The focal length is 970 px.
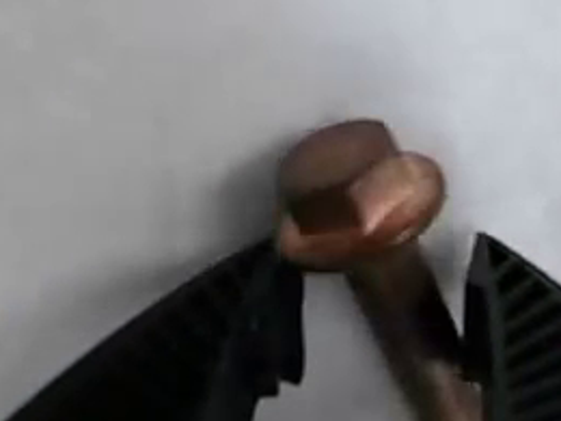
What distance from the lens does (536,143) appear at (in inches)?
5.03

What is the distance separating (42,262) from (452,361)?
55 millimetres

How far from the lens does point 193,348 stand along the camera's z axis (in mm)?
110

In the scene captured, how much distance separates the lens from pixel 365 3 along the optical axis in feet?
0.393

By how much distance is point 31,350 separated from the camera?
0.441ft

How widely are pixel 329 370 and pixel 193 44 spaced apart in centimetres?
4.9

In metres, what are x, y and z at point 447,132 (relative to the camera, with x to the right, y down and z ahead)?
(0.022, -0.010, 0.127)

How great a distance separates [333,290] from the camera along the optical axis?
0.134 metres

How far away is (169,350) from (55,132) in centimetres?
3.3

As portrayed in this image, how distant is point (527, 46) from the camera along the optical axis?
123mm

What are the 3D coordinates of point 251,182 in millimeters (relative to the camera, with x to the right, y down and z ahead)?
(-4, -4, 127)

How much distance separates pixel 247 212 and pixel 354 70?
2.4cm

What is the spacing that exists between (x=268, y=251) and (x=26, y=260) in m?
0.031

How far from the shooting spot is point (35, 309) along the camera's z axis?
0.132m

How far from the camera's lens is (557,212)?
5.18 inches

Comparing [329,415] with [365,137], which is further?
[329,415]

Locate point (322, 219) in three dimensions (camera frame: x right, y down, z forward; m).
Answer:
(0.005, 0.001, 0.118)

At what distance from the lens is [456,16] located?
0.397ft

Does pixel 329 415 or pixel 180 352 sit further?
pixel 329 415
